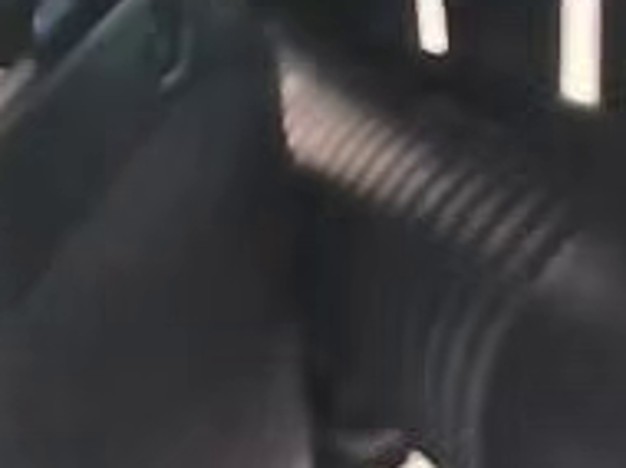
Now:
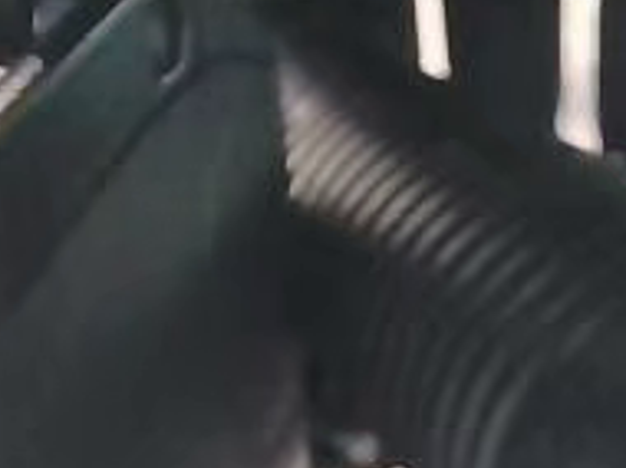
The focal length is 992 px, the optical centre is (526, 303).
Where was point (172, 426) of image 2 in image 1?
on the gripper
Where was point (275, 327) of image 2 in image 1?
on the gripper
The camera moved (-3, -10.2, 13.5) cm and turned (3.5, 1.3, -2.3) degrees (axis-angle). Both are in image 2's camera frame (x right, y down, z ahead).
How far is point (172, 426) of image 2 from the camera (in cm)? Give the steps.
Same point in image 1: it moves with the camera, so can't triangulate
Depth: about 7.2 cm
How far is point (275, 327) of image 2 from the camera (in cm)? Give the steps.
Same point in image 1: it moves with the camera, so can't triangulate
Depth: about 8.1 cm
